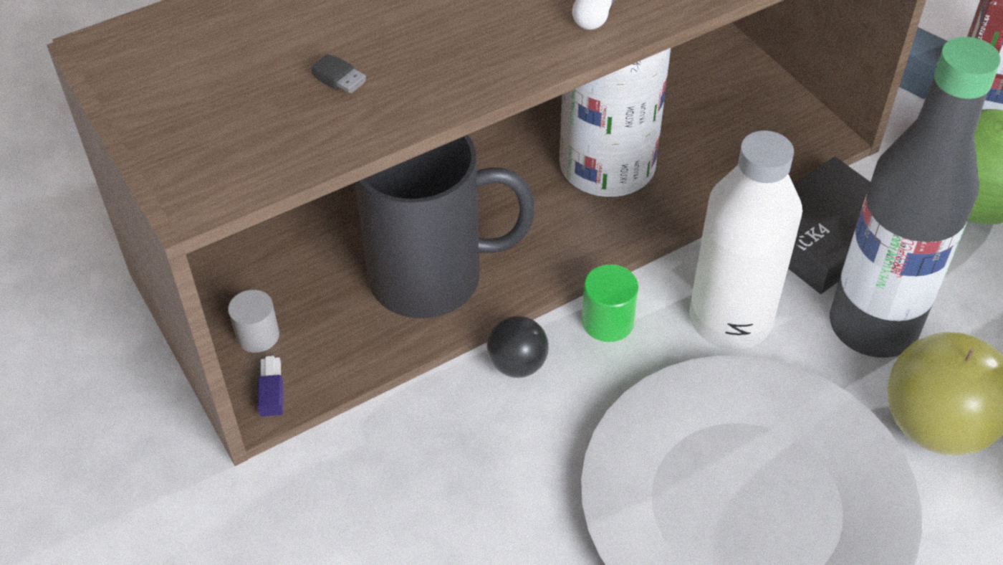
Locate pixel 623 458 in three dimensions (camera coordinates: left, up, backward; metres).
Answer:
(-0.074, -0.107, -0.772)

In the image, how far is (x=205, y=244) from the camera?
63.9 centimetres

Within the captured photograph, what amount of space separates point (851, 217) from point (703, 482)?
22.9 cm

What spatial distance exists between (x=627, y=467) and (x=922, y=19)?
510 millimetres

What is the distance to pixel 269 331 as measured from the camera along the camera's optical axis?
0.819 meters

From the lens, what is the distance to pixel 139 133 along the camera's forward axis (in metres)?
0.678

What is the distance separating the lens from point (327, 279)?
86.6 cm

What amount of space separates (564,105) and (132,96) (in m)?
0.302

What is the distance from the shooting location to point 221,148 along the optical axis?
2.201ft

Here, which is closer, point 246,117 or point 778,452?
point 246,117

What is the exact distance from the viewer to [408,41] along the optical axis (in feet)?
2.377

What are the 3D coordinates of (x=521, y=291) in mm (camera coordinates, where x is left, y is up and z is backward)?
(-14, -6, -859)

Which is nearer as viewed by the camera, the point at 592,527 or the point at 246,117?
the point at 246,117

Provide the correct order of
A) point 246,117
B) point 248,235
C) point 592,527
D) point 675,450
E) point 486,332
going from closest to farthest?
point 246,117
point 592,527
point 675,450
point 486,332
point 248,235

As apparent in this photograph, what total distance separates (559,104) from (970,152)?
348mm

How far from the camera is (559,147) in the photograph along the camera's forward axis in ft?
3.102

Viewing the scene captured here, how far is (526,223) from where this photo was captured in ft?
2.715

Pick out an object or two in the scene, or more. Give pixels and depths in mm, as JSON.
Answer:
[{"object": "plug", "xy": [337, 74], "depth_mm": 694}, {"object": "mug", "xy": [432, 231], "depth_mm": 780}]
